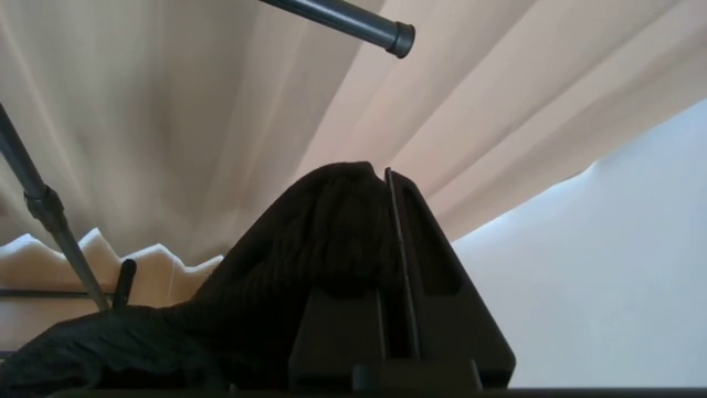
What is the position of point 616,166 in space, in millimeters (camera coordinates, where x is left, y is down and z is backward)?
(-567, -71, -764)

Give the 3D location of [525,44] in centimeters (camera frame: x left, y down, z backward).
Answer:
(-26.4, -23.6, -54.5)

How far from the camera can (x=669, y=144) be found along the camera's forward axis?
698 mm

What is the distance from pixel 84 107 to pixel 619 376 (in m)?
1.09

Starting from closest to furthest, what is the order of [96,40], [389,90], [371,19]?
[371,19]
[96,40]
[389,90]

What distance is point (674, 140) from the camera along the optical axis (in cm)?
69.2

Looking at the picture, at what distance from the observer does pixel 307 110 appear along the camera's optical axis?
0.64 meters

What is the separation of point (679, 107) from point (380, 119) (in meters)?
0.57

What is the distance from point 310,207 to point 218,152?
68.3 centimetres

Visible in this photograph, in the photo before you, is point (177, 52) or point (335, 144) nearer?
point (177, 52)

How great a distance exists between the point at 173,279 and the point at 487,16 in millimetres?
1202

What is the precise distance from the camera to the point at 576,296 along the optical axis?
784mm

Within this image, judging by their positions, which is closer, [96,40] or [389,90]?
[96,40]

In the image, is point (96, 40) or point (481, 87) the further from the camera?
point (481, 87)

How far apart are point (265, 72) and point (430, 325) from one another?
56.0 cm

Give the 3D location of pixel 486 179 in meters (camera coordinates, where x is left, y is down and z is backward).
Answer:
(-0.333, -0.049, -0.890)

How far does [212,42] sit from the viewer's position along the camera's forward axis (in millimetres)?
515

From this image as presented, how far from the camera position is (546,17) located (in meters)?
0.51

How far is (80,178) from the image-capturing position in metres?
0.83

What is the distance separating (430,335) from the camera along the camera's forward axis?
7.6 cm

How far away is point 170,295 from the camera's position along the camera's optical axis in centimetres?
119.3

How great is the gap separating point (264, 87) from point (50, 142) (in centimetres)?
48.9

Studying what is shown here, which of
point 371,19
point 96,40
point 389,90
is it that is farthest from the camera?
point 389,90
